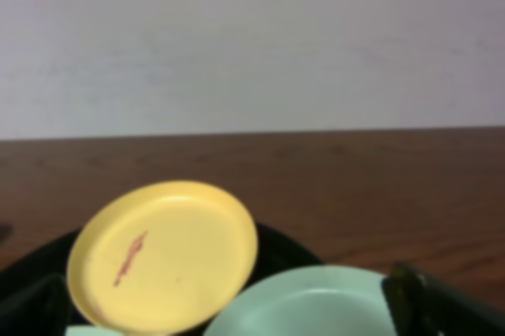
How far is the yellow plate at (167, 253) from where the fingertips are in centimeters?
25.6
